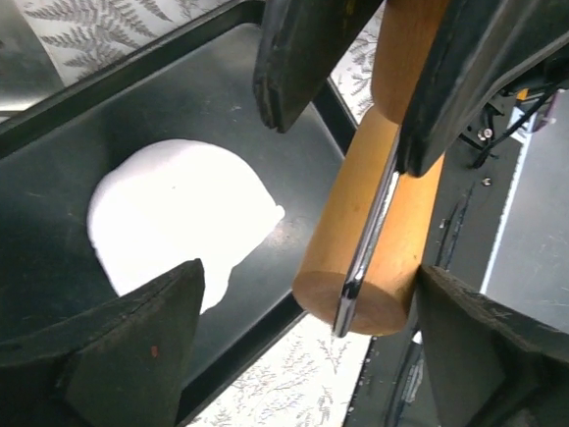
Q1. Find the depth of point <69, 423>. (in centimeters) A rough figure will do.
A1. about 7cm

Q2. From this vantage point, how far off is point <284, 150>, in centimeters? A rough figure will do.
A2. about 37cm

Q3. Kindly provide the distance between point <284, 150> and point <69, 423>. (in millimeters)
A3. about 319mm

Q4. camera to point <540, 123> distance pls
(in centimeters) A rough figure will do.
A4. about 50cm

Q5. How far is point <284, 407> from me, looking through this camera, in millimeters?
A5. about 376mm

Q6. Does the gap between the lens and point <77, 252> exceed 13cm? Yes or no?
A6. yes

